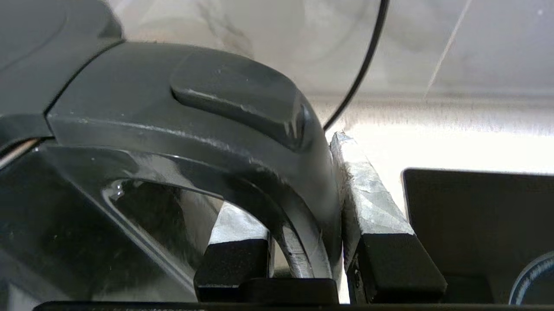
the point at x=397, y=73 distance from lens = 301mm
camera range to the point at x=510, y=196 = 296mm
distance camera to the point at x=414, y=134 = 345mm
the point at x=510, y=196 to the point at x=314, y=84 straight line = 241mm
